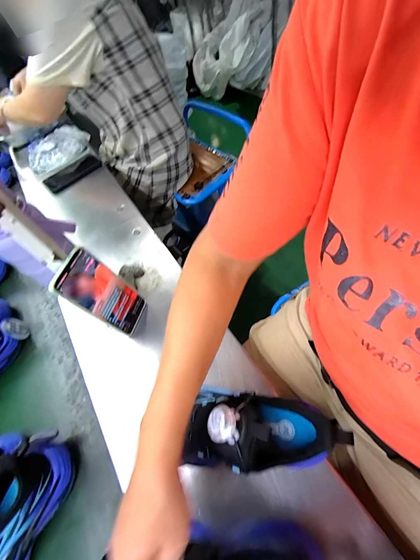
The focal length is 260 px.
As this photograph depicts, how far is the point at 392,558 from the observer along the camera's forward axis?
0.290 metres

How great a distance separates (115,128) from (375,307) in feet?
2.747

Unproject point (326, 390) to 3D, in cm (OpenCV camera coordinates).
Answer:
(17.5, 16.7, 39.1)

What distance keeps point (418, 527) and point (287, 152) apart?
44.4 centimetres

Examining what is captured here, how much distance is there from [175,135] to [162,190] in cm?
17.2

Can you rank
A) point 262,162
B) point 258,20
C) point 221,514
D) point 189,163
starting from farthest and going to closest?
1. point 258,20
2. point 189,163
3. point 221,514
4. point 262,162

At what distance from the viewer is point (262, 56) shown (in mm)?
1655

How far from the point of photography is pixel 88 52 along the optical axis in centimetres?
60.0

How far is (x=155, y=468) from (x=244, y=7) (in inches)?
102.95

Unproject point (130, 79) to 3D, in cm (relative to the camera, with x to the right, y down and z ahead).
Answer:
(-20.6, -51.9, 66.9)

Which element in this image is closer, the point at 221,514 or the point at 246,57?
the point at 221,514

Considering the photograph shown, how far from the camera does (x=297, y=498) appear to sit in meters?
0.341

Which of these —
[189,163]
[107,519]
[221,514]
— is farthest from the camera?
[189,163]

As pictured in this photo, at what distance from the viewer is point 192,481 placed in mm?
315

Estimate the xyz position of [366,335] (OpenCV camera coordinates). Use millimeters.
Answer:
(119, 42, 197)

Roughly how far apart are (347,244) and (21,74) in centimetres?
119.4

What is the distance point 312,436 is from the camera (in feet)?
0.994

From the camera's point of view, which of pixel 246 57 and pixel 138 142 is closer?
pixel 138 142

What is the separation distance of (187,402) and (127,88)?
783 millimetres

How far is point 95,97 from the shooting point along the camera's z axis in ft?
2.267

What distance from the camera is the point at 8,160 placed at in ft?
2.866

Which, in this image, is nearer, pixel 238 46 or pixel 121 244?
pixel 121 244

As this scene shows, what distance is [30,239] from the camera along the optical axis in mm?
312
